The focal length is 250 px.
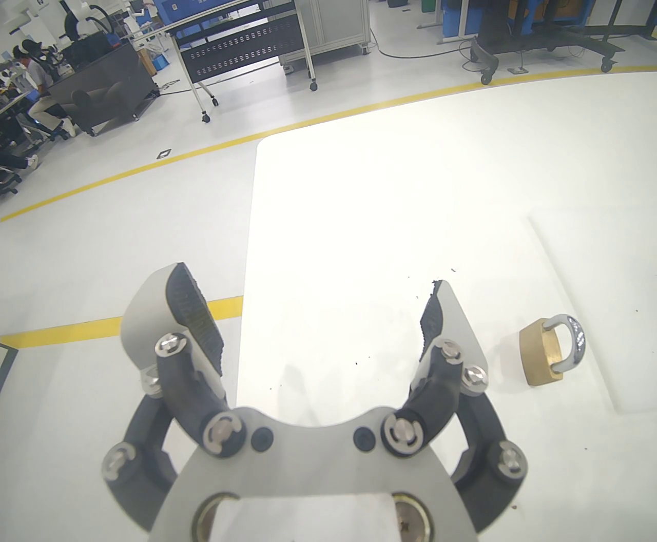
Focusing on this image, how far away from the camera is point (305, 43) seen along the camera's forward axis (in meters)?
2.01

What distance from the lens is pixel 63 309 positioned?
50.67 inches

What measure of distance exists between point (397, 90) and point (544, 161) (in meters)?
2.16

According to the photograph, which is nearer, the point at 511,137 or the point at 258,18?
the point at 511,137

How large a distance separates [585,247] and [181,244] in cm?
157.7

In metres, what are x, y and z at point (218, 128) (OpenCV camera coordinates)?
(-0.913, -1.305, 2.193)

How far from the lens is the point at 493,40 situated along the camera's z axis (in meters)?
1.82

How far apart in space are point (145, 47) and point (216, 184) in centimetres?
384.6

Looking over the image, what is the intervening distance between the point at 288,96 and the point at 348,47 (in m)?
1.22

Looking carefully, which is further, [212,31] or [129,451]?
[212,31]

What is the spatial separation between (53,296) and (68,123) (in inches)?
125.03

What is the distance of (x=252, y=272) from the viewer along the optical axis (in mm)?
294

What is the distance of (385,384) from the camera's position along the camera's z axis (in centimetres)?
20.5

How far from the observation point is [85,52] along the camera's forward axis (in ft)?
8.27

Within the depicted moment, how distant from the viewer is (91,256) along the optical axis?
1505 millimetres

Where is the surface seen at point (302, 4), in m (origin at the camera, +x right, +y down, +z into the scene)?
(-0.156, -2.466, 2.107)

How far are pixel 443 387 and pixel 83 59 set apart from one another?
4.54 meters

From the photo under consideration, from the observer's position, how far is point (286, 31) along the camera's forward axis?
6.314 ft

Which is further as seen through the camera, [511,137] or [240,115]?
[240,115]

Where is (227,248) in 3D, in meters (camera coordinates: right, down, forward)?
(-0.482, -0.121, 1.295)

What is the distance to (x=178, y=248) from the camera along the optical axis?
1.38 meters

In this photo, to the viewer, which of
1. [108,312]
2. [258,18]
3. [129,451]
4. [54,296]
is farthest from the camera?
[258,18]

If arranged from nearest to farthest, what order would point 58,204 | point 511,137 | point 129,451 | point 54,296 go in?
1. point 129,451
2. point 511,137
3. point 54,296
4. point 58,204
